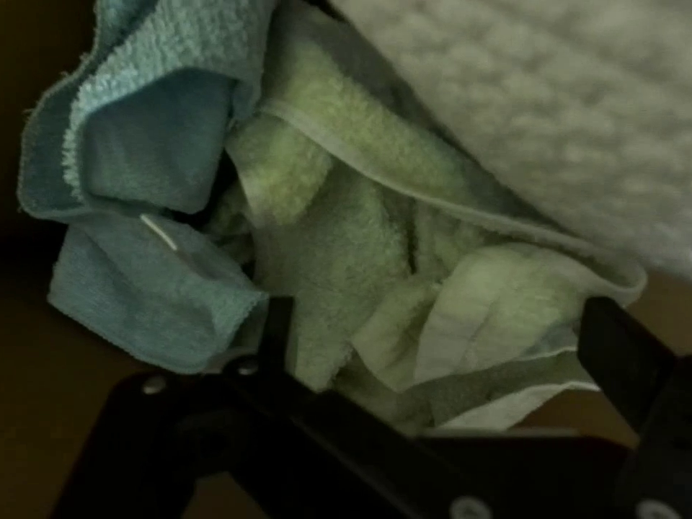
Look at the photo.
How far apart, point to point, are the folded blue cloth at (166, 295) and the yellow-green cloth at (339, 246) in centimetres?
7.7 cm

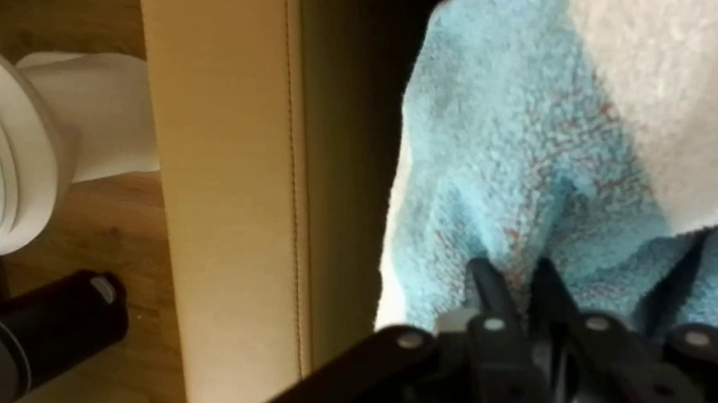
How far apart, point to point, are the surface at (216, 33) and the armrest at (230, 190) in centimetres?
8.3 cm

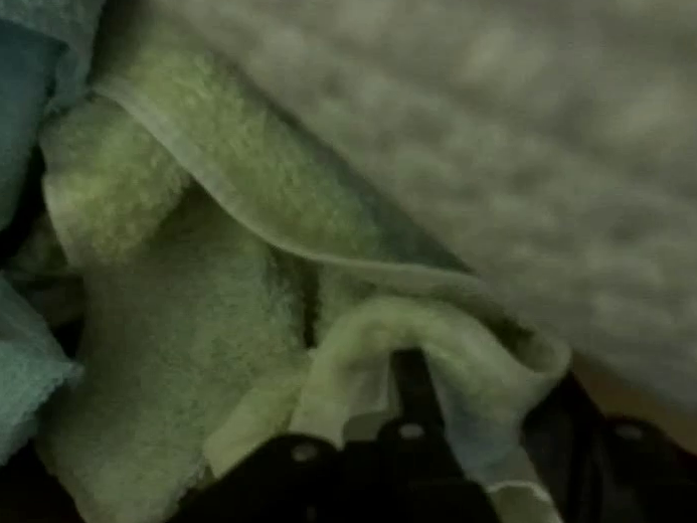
How far apart, point to point, are the cloth at (198, 311) and the surface at (273, 269) in centimetres?
2.8 cm

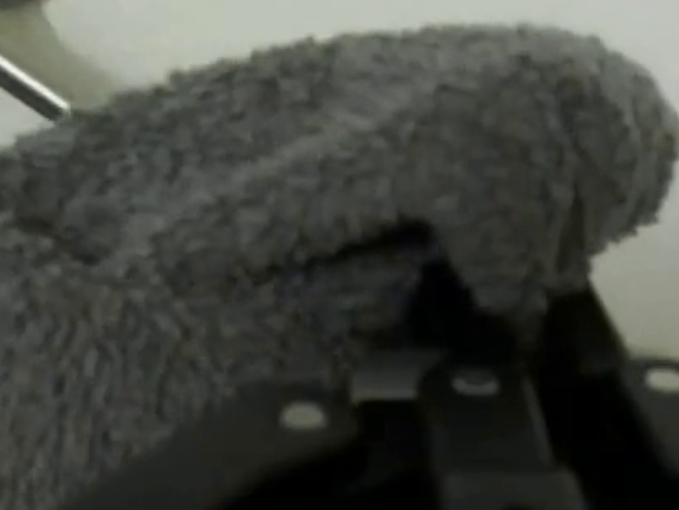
How far apart, point to point, are the surface at (652, 2) and the surface at (483, 140) in centimetres?
38.6 cm

